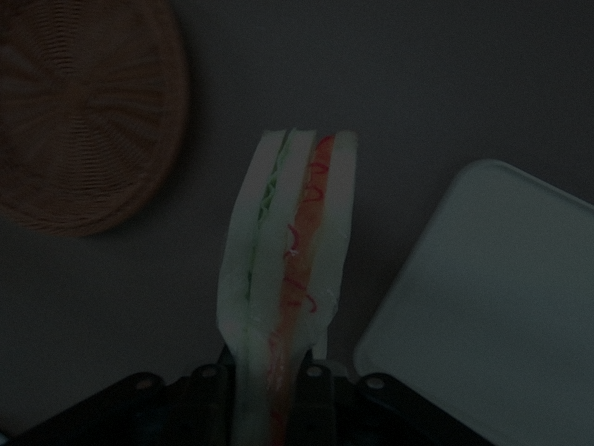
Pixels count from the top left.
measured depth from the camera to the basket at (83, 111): 38.9 cm
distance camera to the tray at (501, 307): 36.2 cm
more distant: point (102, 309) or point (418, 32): point (102, 309)
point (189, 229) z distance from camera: 40.9 cm
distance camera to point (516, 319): 36.2 cm
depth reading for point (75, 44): 37.8 cm
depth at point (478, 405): 38.3 cm
